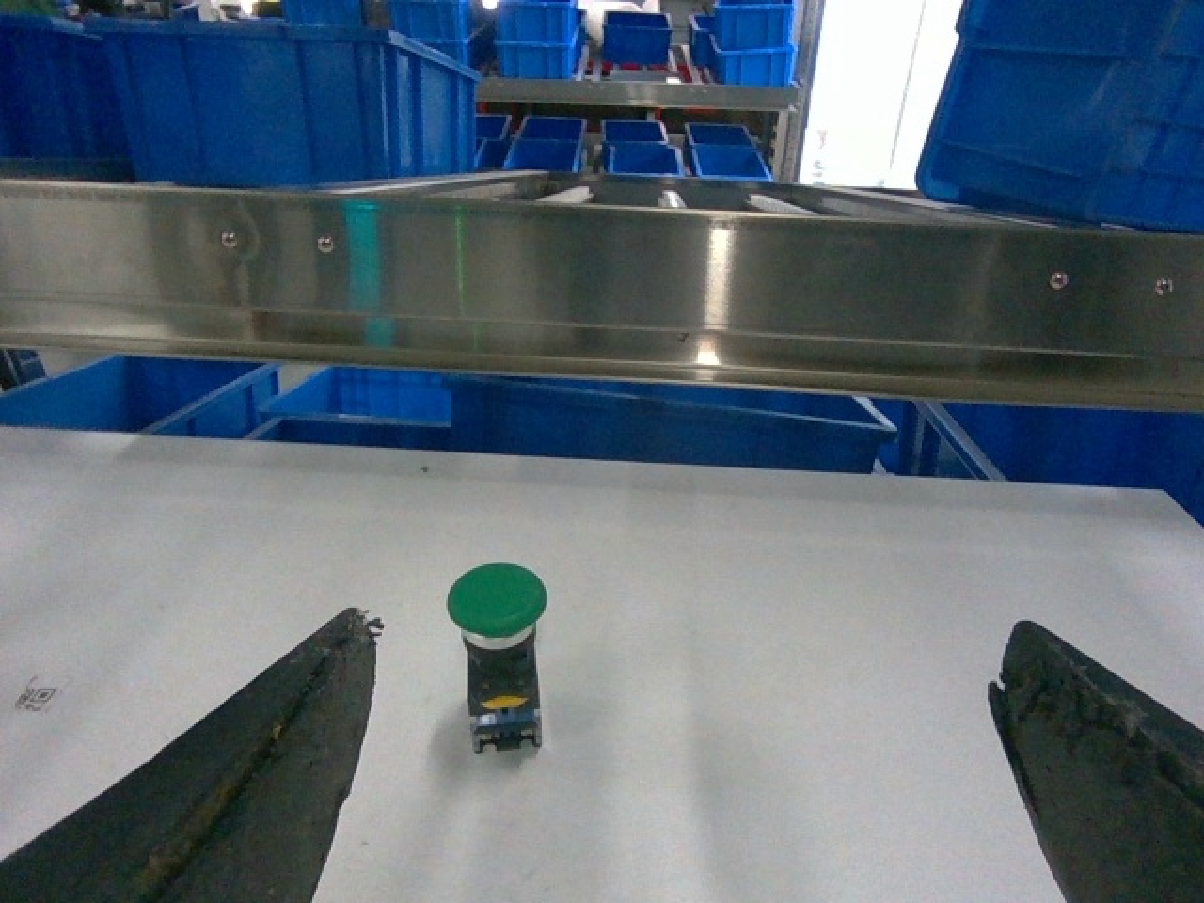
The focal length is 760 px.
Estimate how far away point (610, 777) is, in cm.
30.8
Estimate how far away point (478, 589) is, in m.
0.291
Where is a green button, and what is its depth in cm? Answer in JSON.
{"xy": [499, 655], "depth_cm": 28.4}
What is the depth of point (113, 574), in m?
0.406
